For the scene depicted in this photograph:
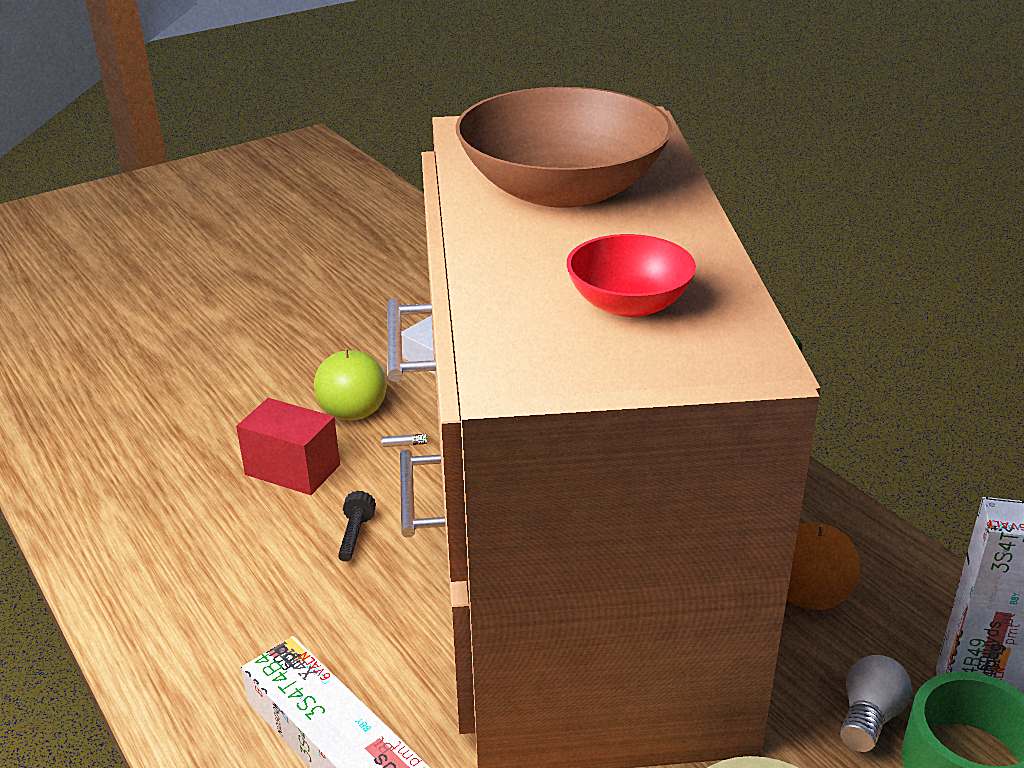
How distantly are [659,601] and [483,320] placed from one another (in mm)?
214

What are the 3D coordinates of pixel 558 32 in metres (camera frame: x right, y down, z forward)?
(0.204, -1.539, 5.166)

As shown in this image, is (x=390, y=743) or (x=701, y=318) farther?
(x=390, y=743)

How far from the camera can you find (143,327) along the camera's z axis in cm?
137.2

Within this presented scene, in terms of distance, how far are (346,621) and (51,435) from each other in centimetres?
42.3

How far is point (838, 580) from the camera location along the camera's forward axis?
944 mm

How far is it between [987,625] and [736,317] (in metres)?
0.31

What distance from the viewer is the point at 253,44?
508.7cm

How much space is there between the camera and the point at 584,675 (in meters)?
0.80

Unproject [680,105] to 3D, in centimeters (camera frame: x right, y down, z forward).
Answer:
(63.3, -104.6, 443.3)

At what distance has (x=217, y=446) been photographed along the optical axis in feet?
3.87

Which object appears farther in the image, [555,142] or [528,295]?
[555,142]

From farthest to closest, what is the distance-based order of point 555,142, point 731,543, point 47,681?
point 47,681 → point 555,142 → point 731,543

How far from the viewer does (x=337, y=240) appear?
1.55m

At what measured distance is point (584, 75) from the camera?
4.71 m

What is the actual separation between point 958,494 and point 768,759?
190.8cm

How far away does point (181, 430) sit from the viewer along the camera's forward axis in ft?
3.95
